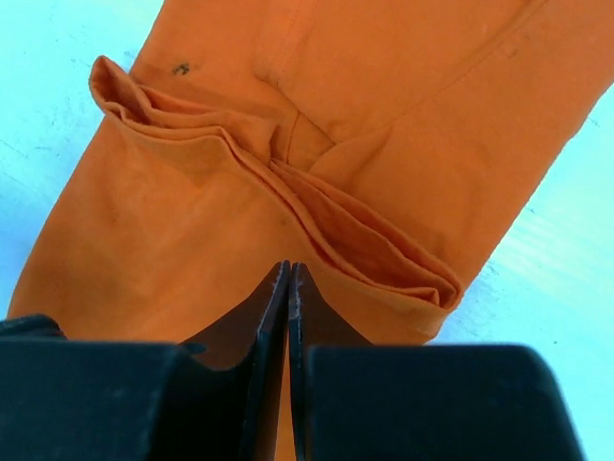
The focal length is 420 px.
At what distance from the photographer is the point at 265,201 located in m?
0.197

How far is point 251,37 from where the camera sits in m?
0.209

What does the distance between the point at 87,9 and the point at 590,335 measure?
31.3 cm

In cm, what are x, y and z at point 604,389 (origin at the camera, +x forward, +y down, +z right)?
(19.7, 7.5, 14.1)

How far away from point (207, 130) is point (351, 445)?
7.01 inches

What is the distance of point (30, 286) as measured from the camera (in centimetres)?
23.7

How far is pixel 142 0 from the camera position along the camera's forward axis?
0.226m

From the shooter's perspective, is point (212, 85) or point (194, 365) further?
point (212, 85)

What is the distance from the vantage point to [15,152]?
24.9 cm

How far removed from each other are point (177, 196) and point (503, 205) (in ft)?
0.516

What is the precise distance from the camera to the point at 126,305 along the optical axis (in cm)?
23.0

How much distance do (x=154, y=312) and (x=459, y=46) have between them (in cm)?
20.0

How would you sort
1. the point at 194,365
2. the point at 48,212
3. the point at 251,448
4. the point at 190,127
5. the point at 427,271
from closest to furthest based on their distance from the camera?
the point at 194,365, the point at 251,448, the point at 427,271, the point at 190,127, the point at 48,212

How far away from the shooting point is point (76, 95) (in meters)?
0.238

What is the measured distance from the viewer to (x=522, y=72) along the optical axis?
0.177m

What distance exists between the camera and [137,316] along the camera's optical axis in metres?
0.229

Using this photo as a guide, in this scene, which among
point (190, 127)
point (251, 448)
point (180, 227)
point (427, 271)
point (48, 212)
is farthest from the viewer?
point (48, 212)

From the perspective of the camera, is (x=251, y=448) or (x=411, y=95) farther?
(x=411, y=95)

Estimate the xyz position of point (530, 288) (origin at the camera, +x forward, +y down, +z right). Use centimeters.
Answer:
(20.0, 2.8, 10.7)

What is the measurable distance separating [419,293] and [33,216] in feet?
0.743

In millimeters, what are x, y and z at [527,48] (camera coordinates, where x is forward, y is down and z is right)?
(176, -77, 94)

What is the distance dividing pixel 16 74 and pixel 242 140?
6.23 inches

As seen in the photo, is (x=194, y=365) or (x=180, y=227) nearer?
(x=194, y=365)
